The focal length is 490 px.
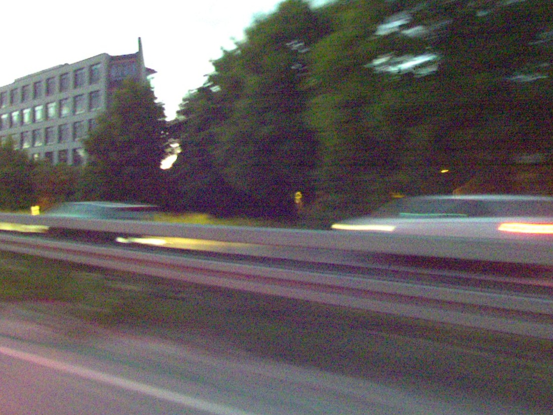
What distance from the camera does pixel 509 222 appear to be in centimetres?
1048

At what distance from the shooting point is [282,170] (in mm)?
27475

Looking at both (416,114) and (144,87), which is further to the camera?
(144,87)

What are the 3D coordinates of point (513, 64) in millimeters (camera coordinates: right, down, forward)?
(6632, -3966, 15081)

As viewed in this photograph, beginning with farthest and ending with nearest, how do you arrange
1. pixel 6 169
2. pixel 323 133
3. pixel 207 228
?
pixel 6 169
pixel 323 133
pixel 207 228

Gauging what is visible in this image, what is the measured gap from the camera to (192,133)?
3439 centimetres

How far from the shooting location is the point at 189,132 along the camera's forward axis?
3438 centimetres

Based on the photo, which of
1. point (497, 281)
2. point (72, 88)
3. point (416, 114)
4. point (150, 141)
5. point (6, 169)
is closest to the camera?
point (497, 281)

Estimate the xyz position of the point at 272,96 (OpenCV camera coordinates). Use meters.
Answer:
(-0.26, -5.46, 24.93)

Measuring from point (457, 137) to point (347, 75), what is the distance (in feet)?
14.1

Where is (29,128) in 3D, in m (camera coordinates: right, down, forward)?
(-35.96, -11.21, 67.12)

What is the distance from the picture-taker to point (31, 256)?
1016 cm

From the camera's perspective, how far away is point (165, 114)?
3795 centimetres

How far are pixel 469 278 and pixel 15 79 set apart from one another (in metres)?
76.1

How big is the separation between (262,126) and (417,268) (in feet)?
49.1

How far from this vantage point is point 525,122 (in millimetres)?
15575

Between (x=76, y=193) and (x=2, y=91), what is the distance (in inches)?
1563

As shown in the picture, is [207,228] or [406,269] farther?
[406,269]

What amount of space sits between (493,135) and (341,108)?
4.88m

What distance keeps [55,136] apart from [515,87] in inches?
2360

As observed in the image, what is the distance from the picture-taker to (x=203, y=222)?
6.86 metres

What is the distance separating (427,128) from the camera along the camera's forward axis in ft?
50.5

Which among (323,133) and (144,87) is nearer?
(323,133)
